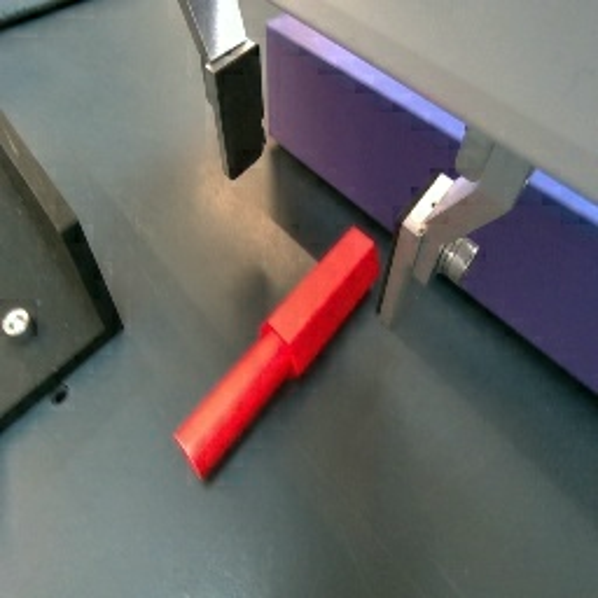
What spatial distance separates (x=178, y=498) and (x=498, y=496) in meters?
0.11

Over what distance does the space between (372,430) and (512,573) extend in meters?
0.06

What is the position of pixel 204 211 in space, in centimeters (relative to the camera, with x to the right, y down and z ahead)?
(-4.8, -3.5, 19.7)

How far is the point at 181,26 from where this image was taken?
30.4cm

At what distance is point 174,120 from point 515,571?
247 millimetres

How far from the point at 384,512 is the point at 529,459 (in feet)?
0.20

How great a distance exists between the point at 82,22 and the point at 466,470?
36.9 centimetres

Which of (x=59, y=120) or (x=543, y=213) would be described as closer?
(x=543, y=213)

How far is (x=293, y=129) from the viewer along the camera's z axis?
206mm

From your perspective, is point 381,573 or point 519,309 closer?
point 381,573

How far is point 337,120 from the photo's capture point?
18.0cm

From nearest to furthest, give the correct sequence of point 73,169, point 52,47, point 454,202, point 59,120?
1. point 454,202
2. point 73,169
3. point 59,120
4. point 52,47

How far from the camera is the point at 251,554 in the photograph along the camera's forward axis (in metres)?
0.12

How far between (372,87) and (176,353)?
0.397 ft

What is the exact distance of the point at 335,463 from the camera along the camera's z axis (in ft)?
0.44

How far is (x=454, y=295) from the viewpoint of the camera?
0.570 feet

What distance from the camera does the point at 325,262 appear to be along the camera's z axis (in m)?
0.15

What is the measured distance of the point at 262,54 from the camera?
0.28 meters

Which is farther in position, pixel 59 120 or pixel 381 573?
pixel 59 120

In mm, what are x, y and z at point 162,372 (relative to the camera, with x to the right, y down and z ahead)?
(-54, 23, 151)

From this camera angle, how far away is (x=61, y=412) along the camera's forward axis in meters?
0.14

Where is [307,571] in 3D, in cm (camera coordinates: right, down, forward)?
(0.5, 6.7, 11.8)

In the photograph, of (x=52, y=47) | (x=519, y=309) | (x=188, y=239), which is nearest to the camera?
(x=519, y=309)
